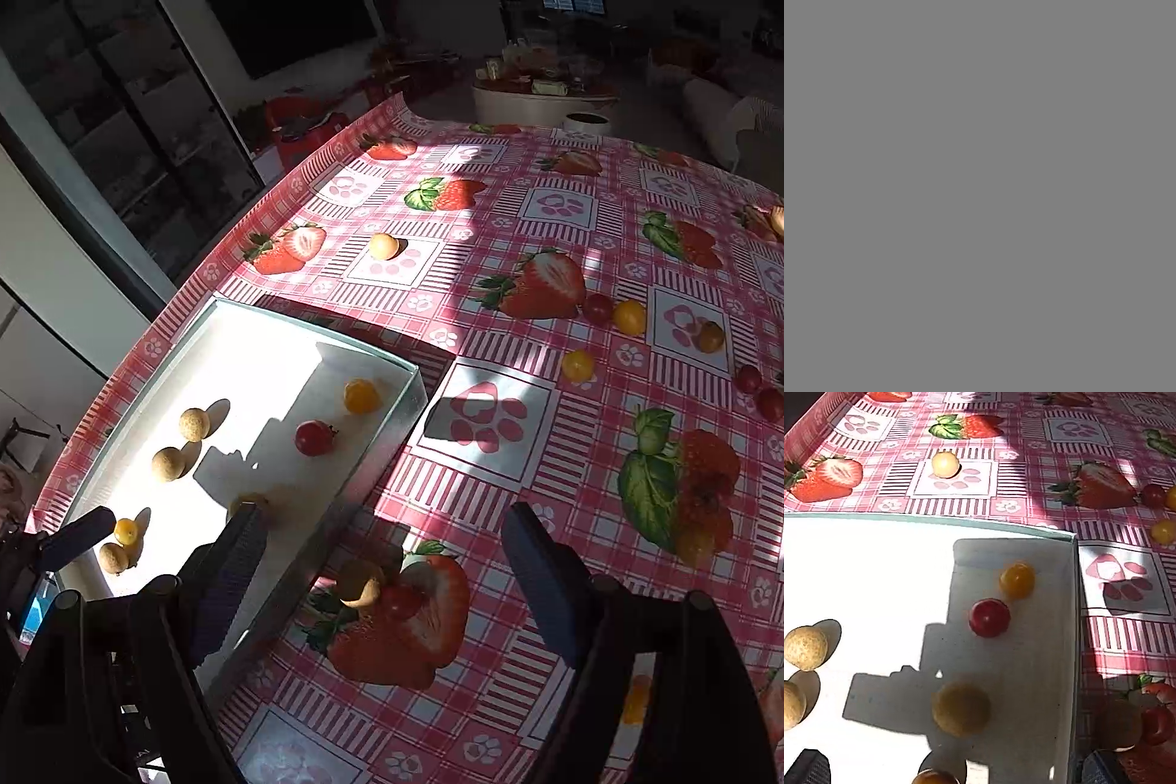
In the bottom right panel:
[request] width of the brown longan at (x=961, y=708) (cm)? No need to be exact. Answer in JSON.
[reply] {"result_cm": 3}
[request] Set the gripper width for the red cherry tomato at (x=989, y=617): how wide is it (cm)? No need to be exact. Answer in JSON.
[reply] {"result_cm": 2}
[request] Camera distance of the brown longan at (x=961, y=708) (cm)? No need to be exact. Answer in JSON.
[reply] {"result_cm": 17}
